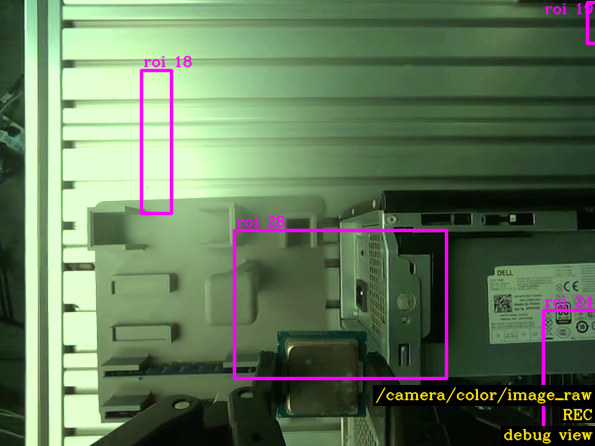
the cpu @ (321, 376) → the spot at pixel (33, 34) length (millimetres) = 423
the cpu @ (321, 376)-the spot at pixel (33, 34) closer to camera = cpu @ (321, 376)
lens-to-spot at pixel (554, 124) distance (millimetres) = 366
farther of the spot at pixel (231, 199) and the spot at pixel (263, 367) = spot at pixel (231, 199)
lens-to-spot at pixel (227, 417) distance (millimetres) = 107
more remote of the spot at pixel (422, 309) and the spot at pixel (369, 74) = spot at pixel (369, 74)
